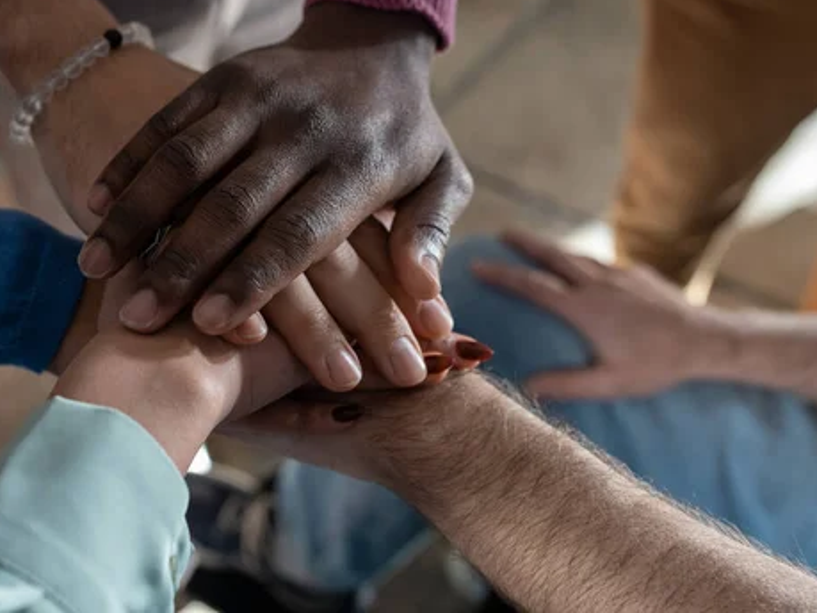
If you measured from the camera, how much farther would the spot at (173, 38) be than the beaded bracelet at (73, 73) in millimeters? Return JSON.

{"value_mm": 103}

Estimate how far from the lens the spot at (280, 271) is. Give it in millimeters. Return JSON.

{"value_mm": 520}

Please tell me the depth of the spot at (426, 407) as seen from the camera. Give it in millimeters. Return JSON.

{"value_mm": 558}

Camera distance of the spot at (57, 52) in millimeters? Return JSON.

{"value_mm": 594}

